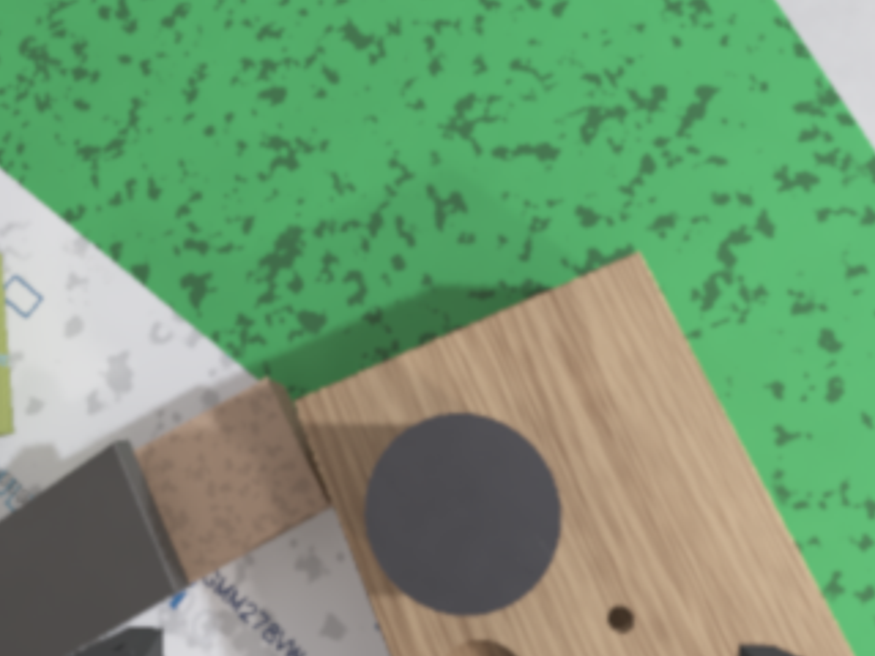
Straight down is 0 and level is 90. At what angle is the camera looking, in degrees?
11
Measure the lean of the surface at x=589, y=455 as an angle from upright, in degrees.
90
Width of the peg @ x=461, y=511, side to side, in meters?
0.04
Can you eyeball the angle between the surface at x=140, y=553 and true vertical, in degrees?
72
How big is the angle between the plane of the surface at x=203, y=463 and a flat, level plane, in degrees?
0
